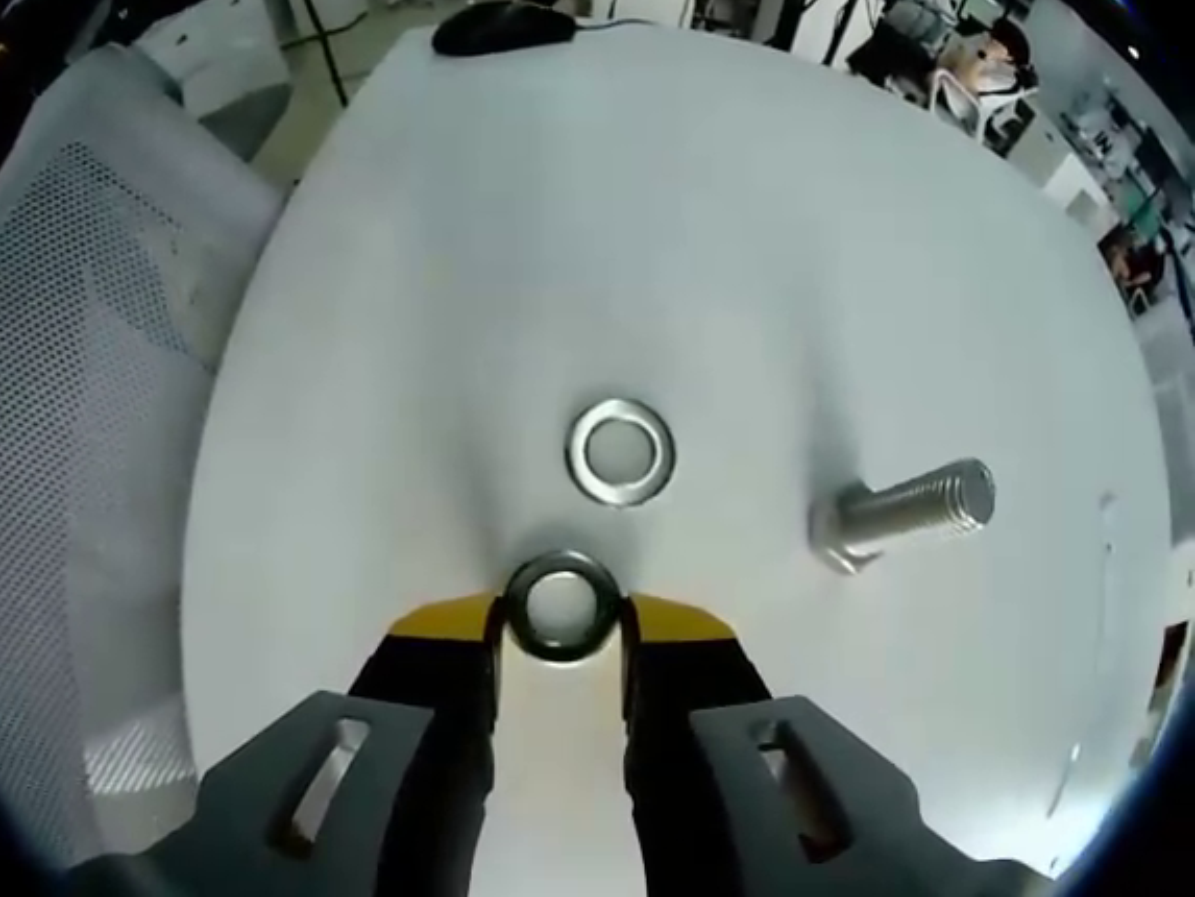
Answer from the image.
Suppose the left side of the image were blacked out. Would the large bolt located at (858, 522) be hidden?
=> no
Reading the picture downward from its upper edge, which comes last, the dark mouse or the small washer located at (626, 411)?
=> the small washer
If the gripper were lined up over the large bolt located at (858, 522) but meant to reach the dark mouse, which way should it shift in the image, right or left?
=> left
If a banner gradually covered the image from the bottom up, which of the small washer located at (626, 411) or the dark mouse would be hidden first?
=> the small washer
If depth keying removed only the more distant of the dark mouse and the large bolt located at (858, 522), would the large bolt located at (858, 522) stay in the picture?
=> yes
